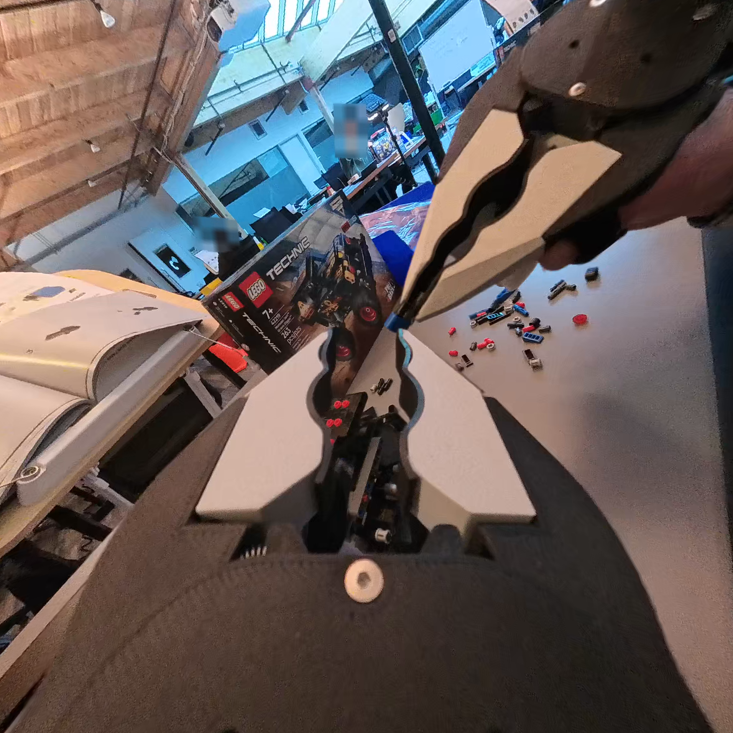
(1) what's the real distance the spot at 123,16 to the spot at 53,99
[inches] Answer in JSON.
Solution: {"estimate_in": 49.4}
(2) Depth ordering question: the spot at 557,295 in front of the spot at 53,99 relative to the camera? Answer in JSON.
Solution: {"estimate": true}
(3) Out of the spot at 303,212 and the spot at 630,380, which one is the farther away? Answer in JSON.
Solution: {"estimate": "spot at 303,212"}
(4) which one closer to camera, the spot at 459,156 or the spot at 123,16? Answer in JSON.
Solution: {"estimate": "spot at 459,156"}
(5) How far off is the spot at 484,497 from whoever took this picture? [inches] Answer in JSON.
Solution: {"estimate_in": 2.6}
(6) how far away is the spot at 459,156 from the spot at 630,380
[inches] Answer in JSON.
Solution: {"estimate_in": 7.5}
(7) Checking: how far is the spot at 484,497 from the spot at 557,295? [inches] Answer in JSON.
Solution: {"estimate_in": 12.8}
